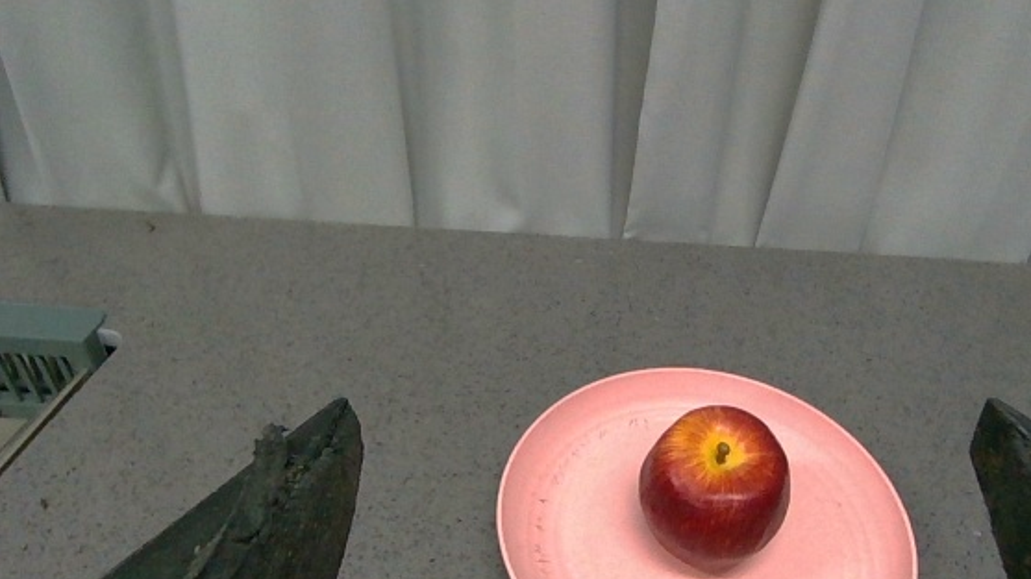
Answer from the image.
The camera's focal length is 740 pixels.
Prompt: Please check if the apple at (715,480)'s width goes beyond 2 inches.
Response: Yes.

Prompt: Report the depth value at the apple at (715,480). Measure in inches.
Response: About 14.5 inches.

